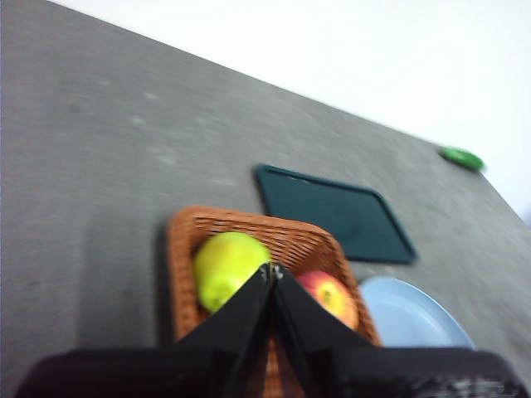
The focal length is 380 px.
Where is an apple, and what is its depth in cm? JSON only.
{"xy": [331, 297], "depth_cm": 33.7}
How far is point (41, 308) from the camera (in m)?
0.295
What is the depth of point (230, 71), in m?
0.771
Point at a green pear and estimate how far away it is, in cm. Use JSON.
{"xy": [226, 264], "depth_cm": 31.2}
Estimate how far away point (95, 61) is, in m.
0.566
